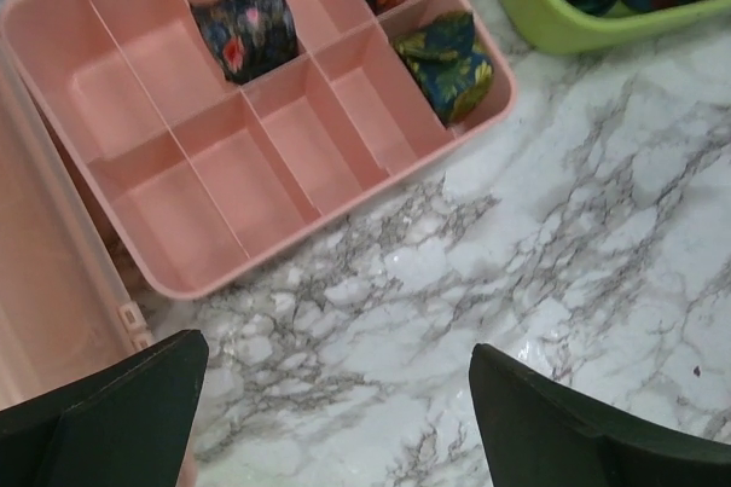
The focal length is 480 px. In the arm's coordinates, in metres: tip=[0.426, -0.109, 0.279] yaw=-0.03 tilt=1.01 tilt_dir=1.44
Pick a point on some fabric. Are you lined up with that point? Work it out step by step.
Fabric: at (445, 57)
Where the gripper would land if lowered straight down: (296, 357)
Offset right in the image ≈ 0.105 m
Offset up in the image ≈ 0.218 m
Image right, in the arm's axes = (cos(yaw), sin(yaw)) = (cos(-0.03), sin(-0.03)) = (1.000, -0.030)
Image up, in the arm's axes = (-sin(yaw), cos(yaw)) = (0.030, 1.000)
Move = offset right × image right + offset up × image up = 0.105 × (1.000, -0.030) + 0.218 × (0.030, 1.000) = (0.112, 0.215) m
Goal = tip + move = (0.426, -0.109) + (0.112, 0.215) = (0.538, 0.106) m
Length of the move = √(0.112² + 0.215²) = 0.242 m
Lined up (within 0.02 m)? 0.242 ≥ 0.02, so no
